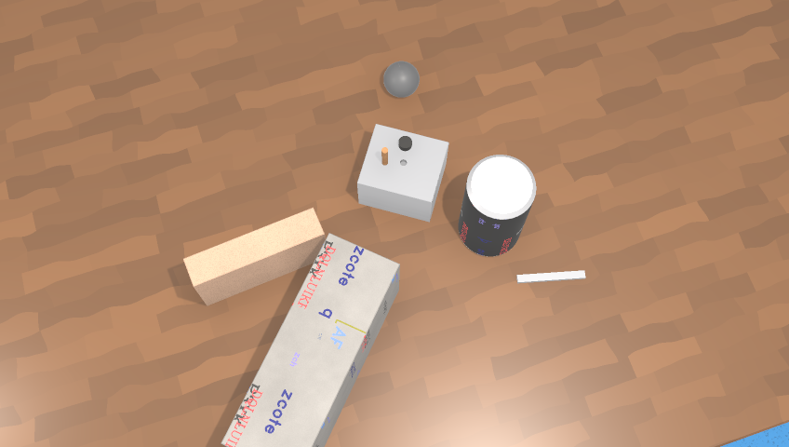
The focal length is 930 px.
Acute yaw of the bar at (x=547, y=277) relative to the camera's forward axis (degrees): 85 deg
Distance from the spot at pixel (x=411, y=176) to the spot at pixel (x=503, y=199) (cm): 12 cm
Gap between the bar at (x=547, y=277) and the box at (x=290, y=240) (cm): 20 cm
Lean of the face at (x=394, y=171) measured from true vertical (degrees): 90 deg
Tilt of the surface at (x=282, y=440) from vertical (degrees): 90 deg
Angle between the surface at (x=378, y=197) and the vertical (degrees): 0 deg
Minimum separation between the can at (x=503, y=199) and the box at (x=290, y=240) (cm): 14 cm
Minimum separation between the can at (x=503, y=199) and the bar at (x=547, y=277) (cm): 3 cm
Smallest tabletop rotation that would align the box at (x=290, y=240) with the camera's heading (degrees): 66 deg
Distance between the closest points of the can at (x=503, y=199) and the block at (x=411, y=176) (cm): 3 cm
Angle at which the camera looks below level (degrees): 70 deg
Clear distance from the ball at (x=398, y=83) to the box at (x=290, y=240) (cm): 17 cm
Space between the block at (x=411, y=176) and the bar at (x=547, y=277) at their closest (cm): 11 cm
